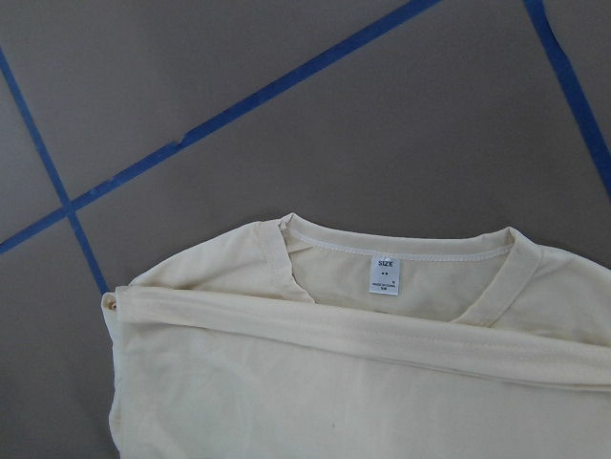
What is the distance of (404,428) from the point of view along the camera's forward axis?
311 millimetres

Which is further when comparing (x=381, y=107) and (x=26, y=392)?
(x=26, y=392)

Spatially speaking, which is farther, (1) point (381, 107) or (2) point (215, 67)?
(2) point (215, 67)

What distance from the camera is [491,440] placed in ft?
0.953

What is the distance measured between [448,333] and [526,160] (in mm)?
122

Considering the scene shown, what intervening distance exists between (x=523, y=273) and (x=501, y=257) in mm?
17

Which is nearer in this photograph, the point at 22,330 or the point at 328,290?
the point at 328,290

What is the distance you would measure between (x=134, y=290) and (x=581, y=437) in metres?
0.334

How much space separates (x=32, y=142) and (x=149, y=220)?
13.9 centimetres

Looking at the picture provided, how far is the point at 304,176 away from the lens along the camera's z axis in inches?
12.77

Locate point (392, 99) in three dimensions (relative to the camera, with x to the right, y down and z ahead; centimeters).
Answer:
(5.9, -8.7, 30.1)

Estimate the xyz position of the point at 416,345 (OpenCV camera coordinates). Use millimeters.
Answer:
(74, 79, 298)

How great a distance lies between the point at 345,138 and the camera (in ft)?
1.030

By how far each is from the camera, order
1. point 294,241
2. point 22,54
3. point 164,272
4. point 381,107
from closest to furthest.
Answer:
1. point 381,107
2. point 294,241
3. point 164,272
4. point 22,54

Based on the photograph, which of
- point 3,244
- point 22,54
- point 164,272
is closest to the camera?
point 164,272

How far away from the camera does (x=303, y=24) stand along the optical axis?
311mm

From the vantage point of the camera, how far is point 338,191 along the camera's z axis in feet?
1.048

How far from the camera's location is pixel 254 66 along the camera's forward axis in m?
0.324

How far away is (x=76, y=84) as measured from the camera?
373mm

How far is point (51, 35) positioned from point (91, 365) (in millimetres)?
294

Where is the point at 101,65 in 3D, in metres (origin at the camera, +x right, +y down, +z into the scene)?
(-0.169, -0.134, 0.363)

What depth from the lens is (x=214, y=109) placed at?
0.337 metres

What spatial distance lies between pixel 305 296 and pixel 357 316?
47 mm
